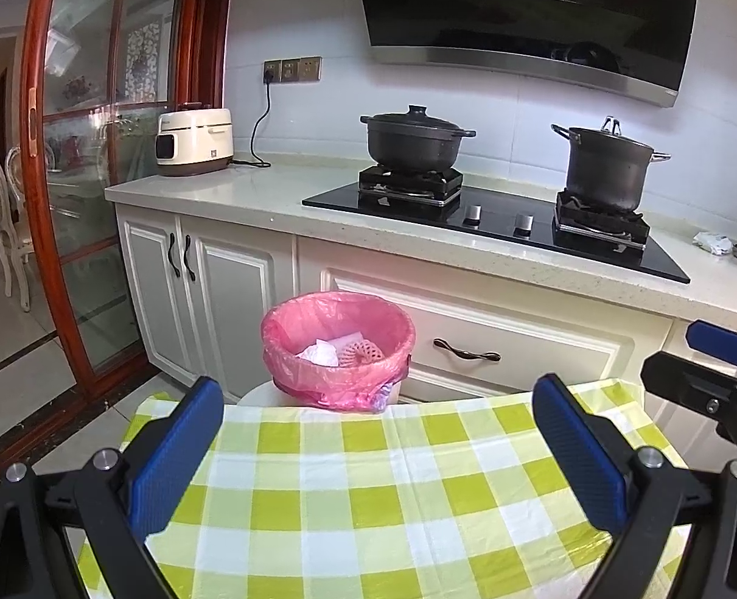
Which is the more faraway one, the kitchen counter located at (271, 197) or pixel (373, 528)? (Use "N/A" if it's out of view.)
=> the kitchen counter located at (271, 197)
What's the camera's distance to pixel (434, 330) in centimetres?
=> approximately 69.9 cm
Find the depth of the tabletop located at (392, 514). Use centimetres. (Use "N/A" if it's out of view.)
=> approximately 37.5 cm
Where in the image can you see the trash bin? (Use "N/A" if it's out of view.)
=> (339, 355)
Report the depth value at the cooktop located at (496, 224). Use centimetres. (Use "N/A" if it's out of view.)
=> approximately 68.2 cm
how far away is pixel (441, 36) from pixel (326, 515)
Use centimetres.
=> approximately 108.2 cm
